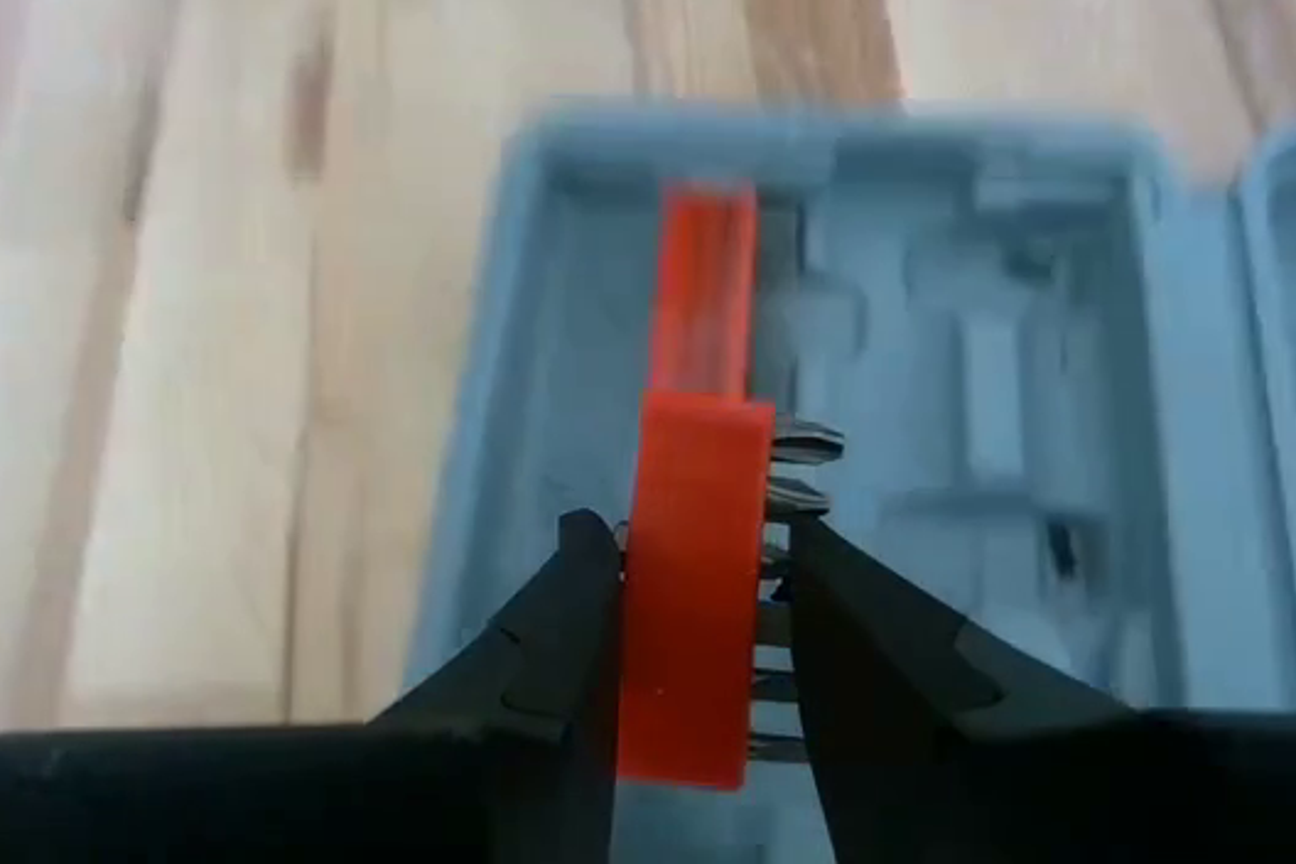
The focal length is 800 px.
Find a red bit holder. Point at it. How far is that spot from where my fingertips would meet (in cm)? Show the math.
Where the fingertips would meet: at (710, 561), depth ≈ 10.9 cm
Red bit holder: at (695, 533), depth ≈ 9.7 cm
Forward = object depth - fingertip depth = 9.7 - 10.9 = -1.2 cm
Right of the fingertips ≈ -0.3 cm
Down from the fingertips ≈ -0.5 cm
Straight-line distance = √(forward² + right² + down²) = √((-1.2)² + (-0.3)² + (-0.5)²) = 1.3 cm
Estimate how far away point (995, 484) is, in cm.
13.4
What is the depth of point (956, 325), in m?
0.144
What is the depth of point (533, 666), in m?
0.066
